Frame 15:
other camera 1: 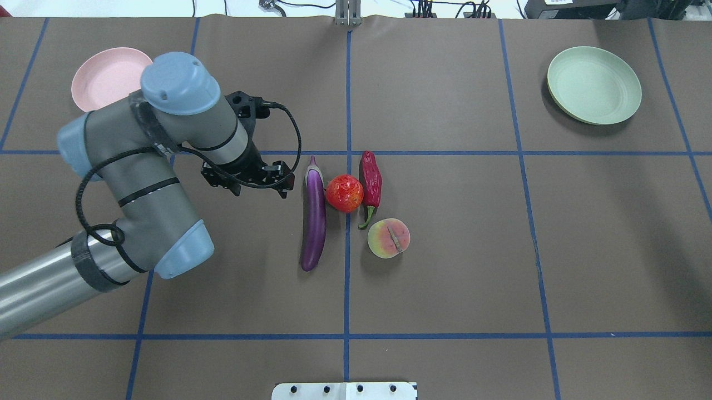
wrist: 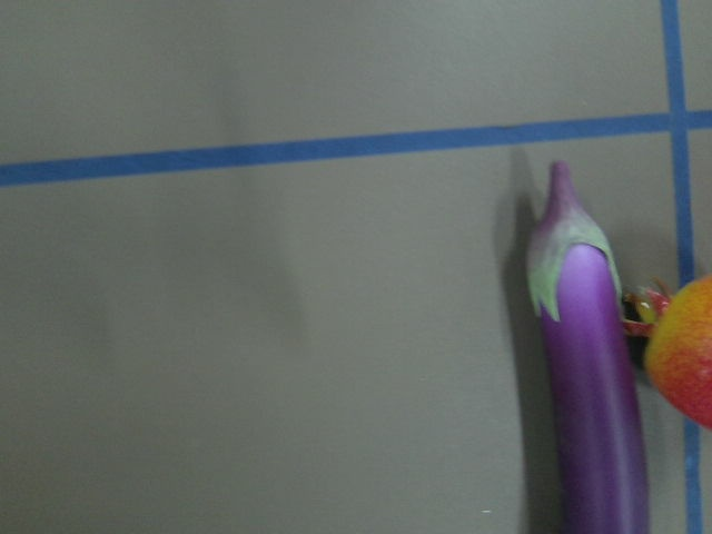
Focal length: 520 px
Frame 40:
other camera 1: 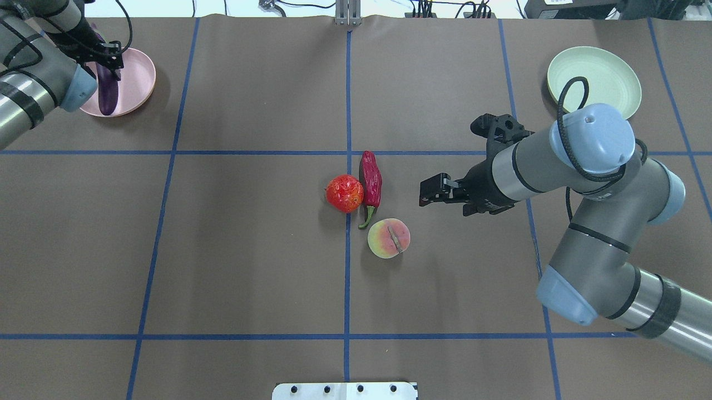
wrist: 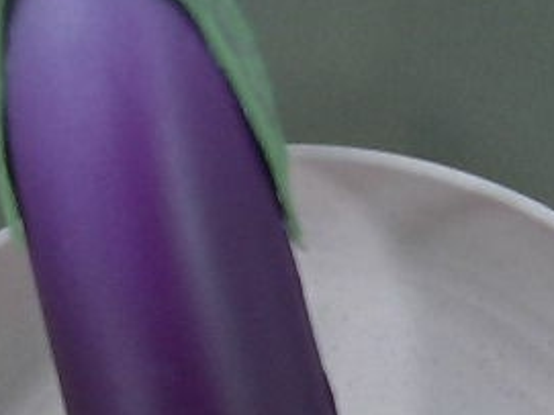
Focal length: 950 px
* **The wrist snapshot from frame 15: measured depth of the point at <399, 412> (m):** 0.265
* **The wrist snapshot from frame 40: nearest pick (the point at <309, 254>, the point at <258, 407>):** point at <258, 407>
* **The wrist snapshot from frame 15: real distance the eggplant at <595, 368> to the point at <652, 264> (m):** 0.080
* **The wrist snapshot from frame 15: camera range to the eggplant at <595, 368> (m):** 0.236
